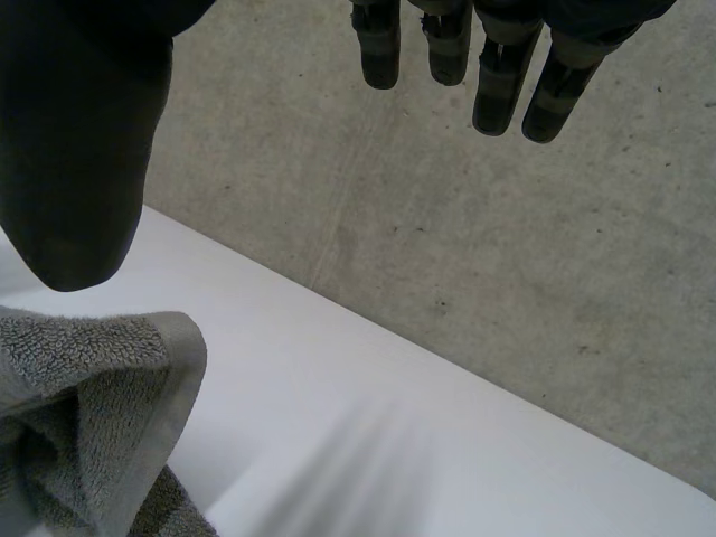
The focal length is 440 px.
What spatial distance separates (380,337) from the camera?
669 mm

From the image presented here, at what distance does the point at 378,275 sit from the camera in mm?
701

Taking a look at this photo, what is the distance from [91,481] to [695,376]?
2.207 ft

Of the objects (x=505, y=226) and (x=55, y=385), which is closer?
(x=55, y=385)

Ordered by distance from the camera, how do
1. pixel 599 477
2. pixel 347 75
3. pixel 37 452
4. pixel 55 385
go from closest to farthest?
pixel 55 385 → pixel 37 452 → pixel 599 477 → pixel 347 75

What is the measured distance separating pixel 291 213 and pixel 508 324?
1.263 feet

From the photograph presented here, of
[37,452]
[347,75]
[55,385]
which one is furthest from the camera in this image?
[347,75]

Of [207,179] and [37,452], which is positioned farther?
[207,179]

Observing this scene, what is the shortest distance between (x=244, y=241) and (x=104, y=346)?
0.615m

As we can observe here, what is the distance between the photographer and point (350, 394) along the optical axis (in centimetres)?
50.2

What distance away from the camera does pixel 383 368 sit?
1.915ft

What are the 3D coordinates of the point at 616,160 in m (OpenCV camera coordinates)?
(0.338, -0.134, 0.562)

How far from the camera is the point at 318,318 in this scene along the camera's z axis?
654 mm

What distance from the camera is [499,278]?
0.635 metres

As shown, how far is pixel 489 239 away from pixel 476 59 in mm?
249

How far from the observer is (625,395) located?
23.58 inches

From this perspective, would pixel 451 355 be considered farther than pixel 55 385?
Yes

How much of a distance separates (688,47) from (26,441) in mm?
733

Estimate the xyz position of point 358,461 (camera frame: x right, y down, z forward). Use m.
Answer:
(0.004, 0.182, 0.407)

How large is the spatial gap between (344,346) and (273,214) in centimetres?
27.6

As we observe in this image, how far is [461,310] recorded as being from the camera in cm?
66.2

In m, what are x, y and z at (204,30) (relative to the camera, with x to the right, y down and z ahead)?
(-0.255, -0.399, 0.745)

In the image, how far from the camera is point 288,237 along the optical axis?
748 mm
